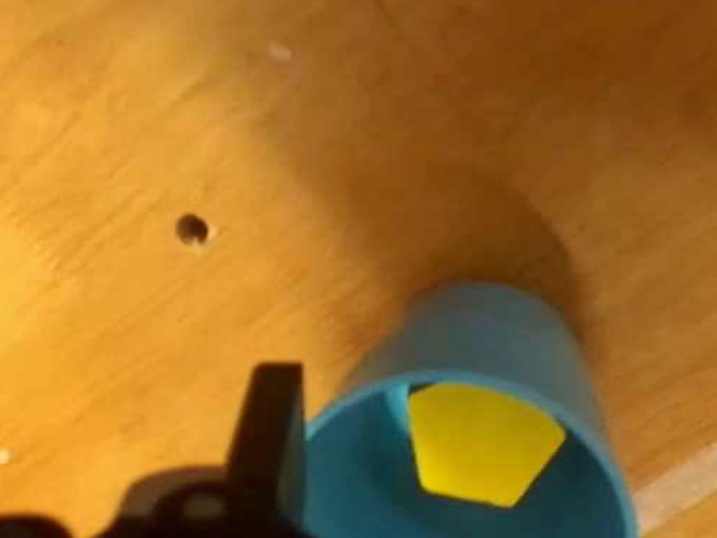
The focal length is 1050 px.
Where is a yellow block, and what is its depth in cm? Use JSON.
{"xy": [484, 445], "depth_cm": 26.8}
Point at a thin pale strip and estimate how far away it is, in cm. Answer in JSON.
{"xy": [694, 482], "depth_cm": 29.0}
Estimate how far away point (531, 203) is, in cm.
26.8
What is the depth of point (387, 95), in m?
0.263
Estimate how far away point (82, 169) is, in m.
0.283
